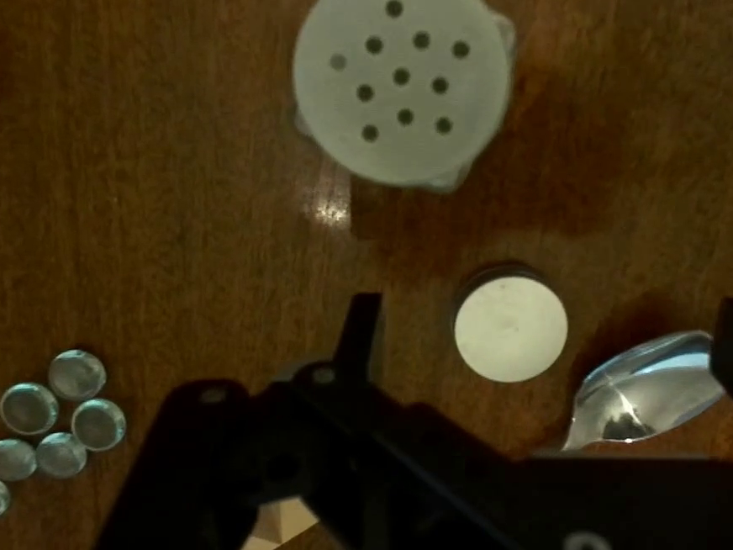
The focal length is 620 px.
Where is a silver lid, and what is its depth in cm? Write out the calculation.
Location: (512, 328)
Edge pixels: (453, 327), (567, 327)
Size in the image = 567 - 453 = 114 px
Physical size ≈ 4.2 cm
Distance = focal length · physical size / size in the image = 620 · 4.2 / 114 = 22.8 cm
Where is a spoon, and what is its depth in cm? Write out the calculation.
Location: (643, 391)
Edge pixels: (621, 353), (653, 435)
Size in the image = √((653 - 621)² + (435 - 353)²) = 88 px
Physical size ≈ 3.3 cm
Distance = focal length · physical size / size in the image = 620 · 3.3 / 88 = 23.2 cm
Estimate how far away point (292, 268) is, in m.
0.228
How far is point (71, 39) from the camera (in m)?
0.206
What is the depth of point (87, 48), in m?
0.206
